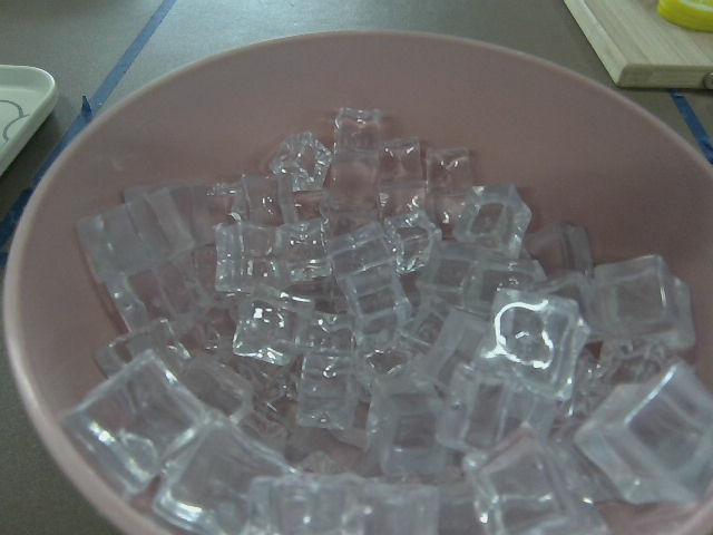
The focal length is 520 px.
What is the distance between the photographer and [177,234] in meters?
0.184

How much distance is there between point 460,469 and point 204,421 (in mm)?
65

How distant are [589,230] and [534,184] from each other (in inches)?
1.16

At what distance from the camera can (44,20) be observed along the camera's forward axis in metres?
0.412

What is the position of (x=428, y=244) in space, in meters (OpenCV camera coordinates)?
(0.028, -0.010, 0.207)

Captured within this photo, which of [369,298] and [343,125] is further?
[343,125]

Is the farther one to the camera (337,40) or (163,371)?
(337,40)

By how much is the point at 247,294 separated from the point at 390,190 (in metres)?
0.075

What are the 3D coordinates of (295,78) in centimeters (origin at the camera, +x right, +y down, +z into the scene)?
(-2.5, -7.9, 21.3)

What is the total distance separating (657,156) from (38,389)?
0.635 ft

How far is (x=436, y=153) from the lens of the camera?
0.226 m

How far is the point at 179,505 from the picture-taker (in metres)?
0.110

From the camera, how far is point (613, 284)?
175 mm

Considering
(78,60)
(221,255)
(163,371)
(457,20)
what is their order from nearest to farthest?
(163,371)
(221,255)
(78,60)
(457,20)

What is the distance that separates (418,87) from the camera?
218 millimetres

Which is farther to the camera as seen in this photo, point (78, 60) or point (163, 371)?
point (78, 60)

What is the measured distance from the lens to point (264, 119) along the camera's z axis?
0.701 feet

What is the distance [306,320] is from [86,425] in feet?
0.297

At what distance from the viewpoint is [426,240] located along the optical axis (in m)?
0.207

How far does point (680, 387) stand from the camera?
127 millimetres

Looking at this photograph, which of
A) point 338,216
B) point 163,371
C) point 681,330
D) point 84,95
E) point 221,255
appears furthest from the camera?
point 84,95

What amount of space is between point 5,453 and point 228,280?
0.107 meters

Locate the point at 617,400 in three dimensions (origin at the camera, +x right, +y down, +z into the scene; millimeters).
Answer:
(64, 32, 127)
